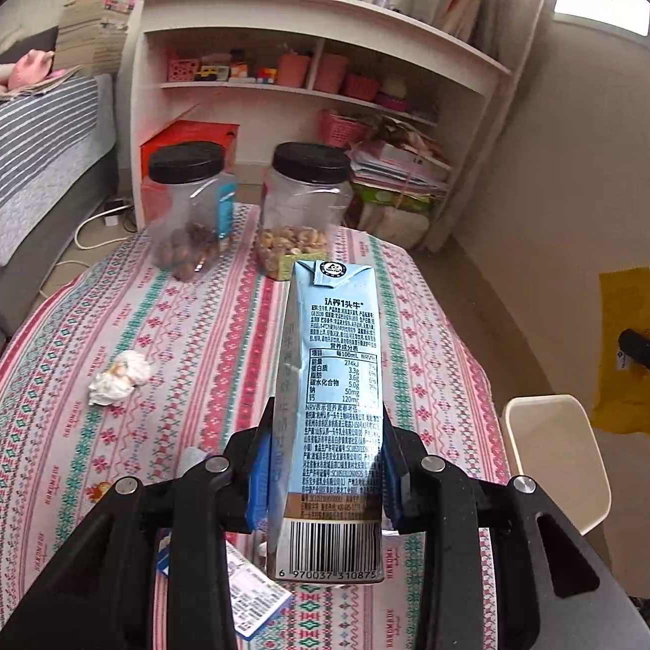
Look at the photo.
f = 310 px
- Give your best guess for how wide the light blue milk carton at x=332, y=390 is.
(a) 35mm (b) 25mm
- (a) 35mm
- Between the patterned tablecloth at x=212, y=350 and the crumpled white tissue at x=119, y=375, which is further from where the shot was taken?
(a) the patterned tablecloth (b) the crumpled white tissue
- (a) the patterned tablecloth
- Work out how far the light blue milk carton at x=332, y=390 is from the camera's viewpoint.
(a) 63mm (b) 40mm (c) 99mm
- (c) 99mm
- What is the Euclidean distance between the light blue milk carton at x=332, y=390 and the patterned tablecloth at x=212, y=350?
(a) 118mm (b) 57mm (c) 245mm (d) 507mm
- (c) 245mm
